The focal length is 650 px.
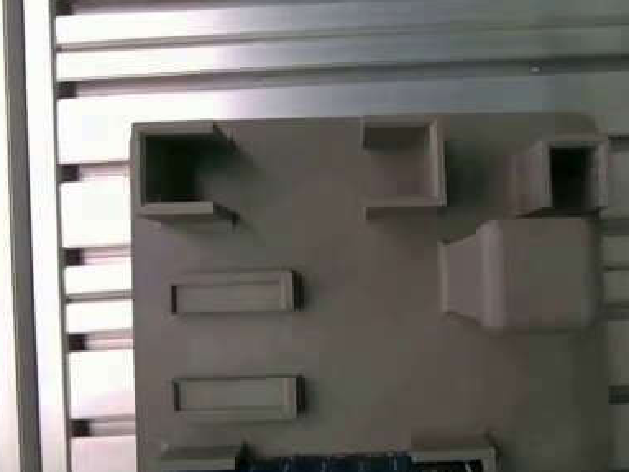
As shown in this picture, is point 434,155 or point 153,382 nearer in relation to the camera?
point 434,155

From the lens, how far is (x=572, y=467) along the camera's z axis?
11.27 inches

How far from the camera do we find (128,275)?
310 millimetres

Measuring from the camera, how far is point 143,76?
12.47 inches

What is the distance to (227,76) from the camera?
314mm

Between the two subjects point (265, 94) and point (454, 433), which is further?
point (265, 94)

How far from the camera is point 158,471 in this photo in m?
0.275

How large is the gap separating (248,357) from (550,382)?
0.456ft

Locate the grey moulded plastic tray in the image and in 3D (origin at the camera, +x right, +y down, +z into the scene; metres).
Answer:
(357, 347), at (0.020, 0.051, 0.295)

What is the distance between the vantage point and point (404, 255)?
0.972 ft

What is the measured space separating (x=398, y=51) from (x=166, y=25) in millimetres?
111

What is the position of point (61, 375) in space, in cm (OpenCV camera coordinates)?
(-11.6, 6.5, 30.9)

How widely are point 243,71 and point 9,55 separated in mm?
112

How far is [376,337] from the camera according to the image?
0.967ft

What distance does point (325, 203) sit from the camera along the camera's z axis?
0.982 ft

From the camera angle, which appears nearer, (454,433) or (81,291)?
(454,433)

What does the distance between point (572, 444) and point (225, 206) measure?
193 mm

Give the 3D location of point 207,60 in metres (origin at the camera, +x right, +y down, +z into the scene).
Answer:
(-0.050, -0.083, 0.315)
